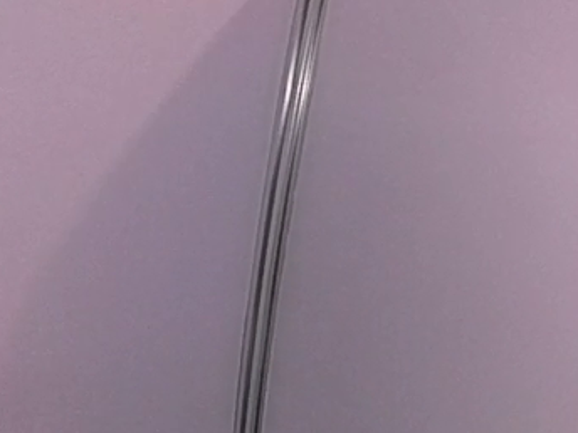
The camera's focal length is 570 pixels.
Depth-wise, which is further back, pixel (14,297) or pixel (101,326)?
pixel (101,326)
nearer the camera? pixel (10,170) or pixel (143,24)
pixel (10,170)
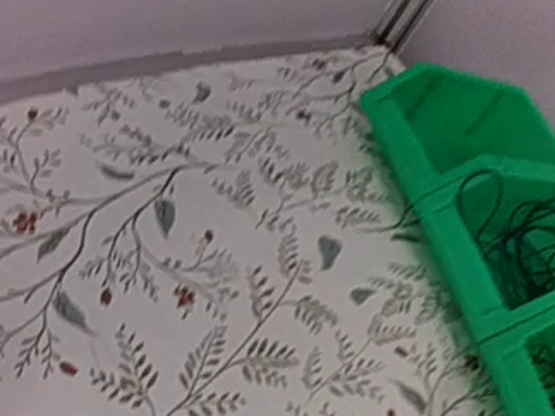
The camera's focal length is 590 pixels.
Depth-wise, which is further back, pixel (244,401) or pixel (272,239)?
pixel (272,239)
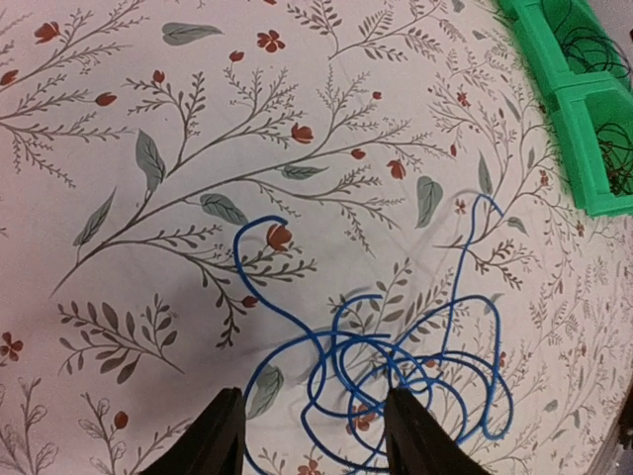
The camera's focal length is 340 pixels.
Depth-wise, which is further back, pixel (470,408) or pixel (550,290)?
pixel (550,290)
